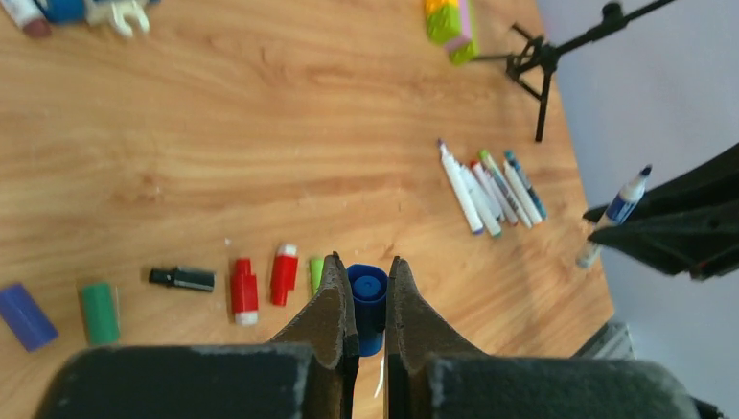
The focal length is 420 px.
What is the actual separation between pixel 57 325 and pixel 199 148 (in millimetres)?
123

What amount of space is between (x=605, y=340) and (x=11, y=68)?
78.4 centimetres

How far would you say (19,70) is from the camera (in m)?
0.211

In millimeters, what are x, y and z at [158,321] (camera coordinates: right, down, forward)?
(-117, 62, 229)

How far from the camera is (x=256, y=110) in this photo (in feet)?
0.982

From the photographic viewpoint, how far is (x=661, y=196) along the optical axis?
0.315 metres

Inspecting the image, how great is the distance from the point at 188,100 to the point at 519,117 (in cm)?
47.0

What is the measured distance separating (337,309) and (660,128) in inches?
30.34

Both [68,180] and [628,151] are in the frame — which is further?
[628,151]

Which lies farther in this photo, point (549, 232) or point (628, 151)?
point (628, 151)

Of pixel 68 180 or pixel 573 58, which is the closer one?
pixel 68 180

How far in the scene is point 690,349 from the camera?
2.192 ft

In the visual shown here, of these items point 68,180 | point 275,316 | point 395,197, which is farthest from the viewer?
point 395,197

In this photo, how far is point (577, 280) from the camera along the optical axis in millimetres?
619

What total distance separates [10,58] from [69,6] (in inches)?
1.53

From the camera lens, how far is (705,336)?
2.140 feet

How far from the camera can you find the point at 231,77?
291mm

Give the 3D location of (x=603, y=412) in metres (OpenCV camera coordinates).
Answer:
(0.018, 0.016, 0.031)

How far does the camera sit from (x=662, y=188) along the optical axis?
319 millimetres

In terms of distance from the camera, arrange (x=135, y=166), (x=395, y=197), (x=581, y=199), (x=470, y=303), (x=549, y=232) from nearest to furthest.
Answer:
(x=135, y=166), (x=395, y=197), (x=470, y=303), (x=549, y=232), (x=581, y=199)

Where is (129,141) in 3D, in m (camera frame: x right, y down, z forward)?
(-0.137, -0.039, 0.238)

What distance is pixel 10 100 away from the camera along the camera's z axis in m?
0.206

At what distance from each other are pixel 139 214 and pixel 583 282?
0.621 metres
